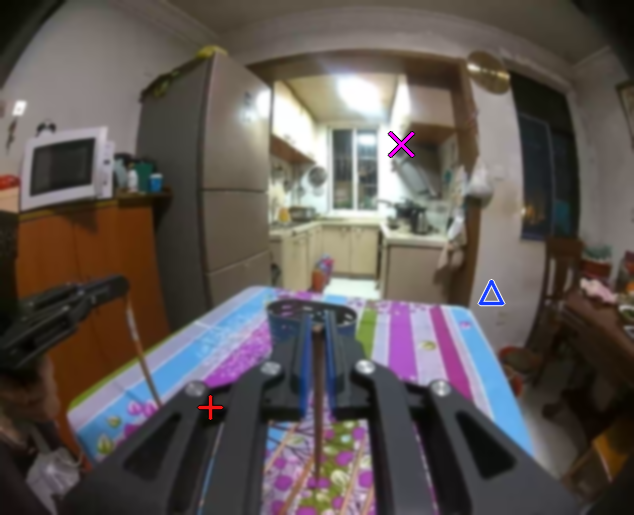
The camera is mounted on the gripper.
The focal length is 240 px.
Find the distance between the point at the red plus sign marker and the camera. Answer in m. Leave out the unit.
0.06

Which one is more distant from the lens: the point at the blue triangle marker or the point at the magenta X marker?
point at the magenta X marker

